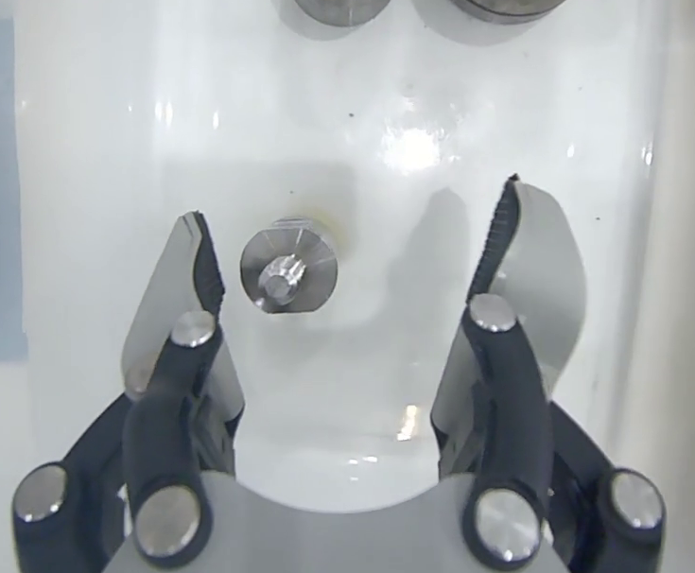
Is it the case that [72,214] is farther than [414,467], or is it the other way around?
[414,467]

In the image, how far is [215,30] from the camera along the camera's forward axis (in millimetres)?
143

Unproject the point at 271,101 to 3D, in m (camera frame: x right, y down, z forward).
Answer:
(-0.027, -0.063, 0.149)

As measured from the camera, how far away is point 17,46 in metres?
0.15

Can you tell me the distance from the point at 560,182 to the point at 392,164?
0.196 feet

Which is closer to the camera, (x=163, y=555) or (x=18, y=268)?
(x=163, y=555)

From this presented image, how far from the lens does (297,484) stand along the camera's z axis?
188mm

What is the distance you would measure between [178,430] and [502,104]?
0.447 ft

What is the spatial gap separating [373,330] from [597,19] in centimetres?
13.5

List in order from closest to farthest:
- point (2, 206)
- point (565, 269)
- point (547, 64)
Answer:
point (565, 269) < point (547, 64) < point (2, 206)

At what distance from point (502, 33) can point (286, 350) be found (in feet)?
0.45

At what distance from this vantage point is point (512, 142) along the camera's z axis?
150 mm

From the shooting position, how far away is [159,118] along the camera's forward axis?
5.95 inches

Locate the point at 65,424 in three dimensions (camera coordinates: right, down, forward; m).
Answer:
(-0.112, 0.054, 0.189)

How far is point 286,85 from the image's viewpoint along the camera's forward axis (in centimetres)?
14.8

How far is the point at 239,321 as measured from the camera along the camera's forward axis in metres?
0.17

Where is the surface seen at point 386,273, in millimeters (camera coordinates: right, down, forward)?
(13, -4, 165)

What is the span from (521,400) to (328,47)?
4.92 inches

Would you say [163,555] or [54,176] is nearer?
[163,555]

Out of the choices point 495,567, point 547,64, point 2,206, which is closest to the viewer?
point 495,567

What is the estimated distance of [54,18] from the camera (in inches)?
5.59

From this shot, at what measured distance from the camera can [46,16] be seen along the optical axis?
142 mm

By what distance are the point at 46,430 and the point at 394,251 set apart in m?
0.16
